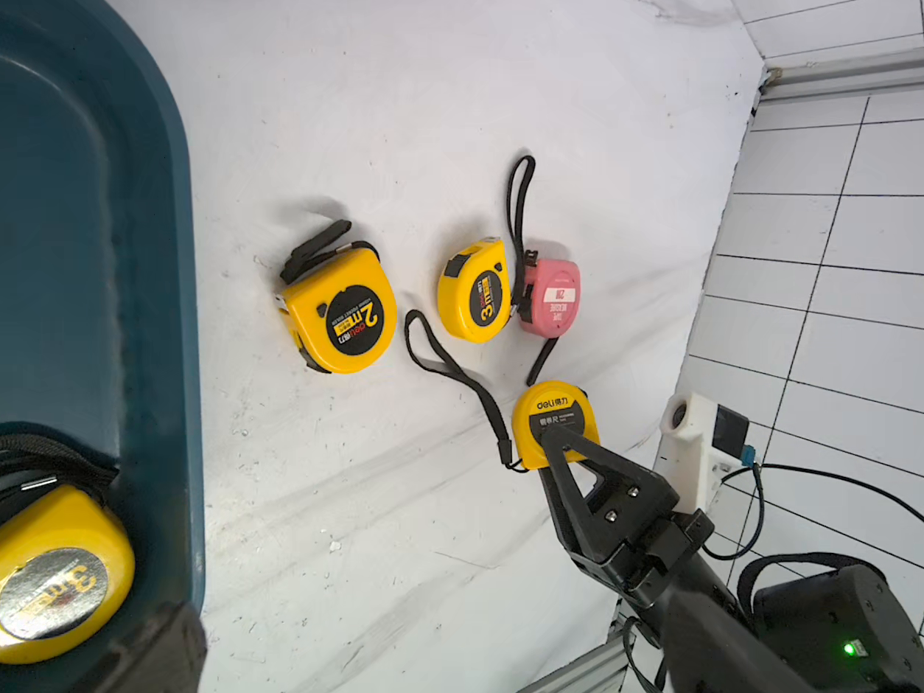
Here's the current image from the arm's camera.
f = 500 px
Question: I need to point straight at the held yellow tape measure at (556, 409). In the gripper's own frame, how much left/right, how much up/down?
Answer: Right by 9.6 cm and down by 10.3 cm.

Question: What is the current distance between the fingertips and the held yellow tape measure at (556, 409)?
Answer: ~25.5 cm.

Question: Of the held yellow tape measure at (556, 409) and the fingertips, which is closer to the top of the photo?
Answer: The held yellow tape measure at (556, 409).

